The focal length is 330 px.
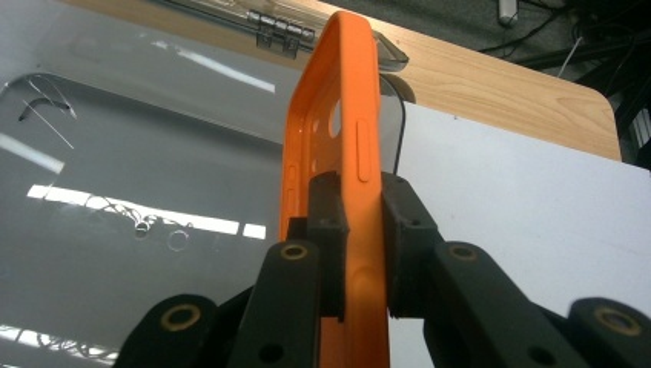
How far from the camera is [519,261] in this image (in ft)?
0.810

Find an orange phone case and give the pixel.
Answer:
[343,124]

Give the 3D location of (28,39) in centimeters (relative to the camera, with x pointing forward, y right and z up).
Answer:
(22.1, -19.7, 9.7)

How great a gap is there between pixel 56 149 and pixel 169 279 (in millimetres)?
107

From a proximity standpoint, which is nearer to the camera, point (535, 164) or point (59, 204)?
point (59, 204)

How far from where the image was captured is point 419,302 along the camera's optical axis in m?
0.078

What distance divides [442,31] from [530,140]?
3.662ft

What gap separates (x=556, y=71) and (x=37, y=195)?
1561 mm

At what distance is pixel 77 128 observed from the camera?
209 mm

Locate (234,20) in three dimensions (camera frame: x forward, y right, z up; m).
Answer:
(0.150, -0.041, 0.074)

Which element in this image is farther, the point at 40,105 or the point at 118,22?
the point at 118,22

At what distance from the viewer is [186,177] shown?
8.41 inches

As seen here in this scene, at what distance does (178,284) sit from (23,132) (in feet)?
0.437

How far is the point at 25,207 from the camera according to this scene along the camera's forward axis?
0.188 metres

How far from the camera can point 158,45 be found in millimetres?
239

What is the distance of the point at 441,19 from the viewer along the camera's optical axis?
1251 millimetres

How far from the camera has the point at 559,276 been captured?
0.250 m

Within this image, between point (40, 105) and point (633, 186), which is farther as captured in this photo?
point (633, 186)
